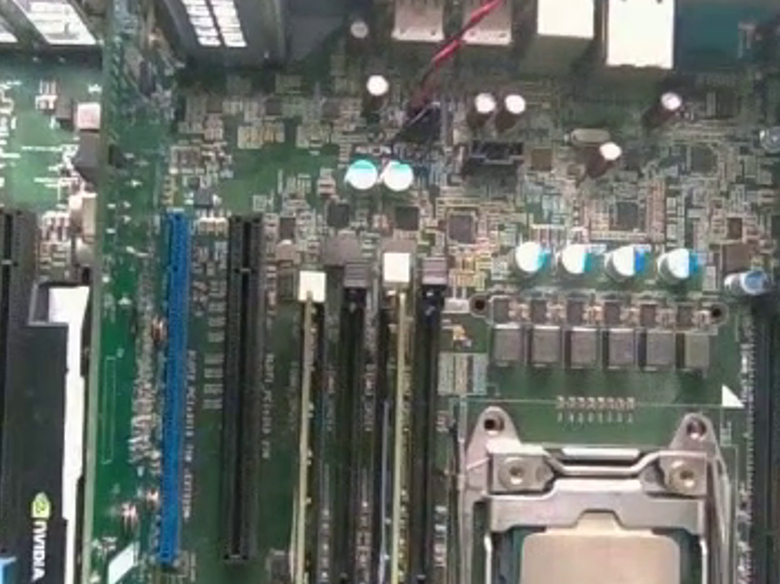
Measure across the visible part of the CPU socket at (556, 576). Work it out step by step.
Actual span ≈ 7.3 cm
Edges: (461, 579), (732, 572)
Span in the image = √((732 - 461)² + (579 - 572)²) = 271 px
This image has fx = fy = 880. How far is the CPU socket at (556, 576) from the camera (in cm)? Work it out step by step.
Distance from the camera = focal length × actual span / span in the image = 880 × 7.3 / 271 = 23.7 cm
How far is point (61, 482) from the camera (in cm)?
16.6
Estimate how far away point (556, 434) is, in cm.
24.1
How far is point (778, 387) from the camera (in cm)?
24.3
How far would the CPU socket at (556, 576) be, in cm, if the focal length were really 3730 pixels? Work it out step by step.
Distance from the camera = focal length × actual span / span in the image = 3730 × 7.3 / 271 = 100.5 cm
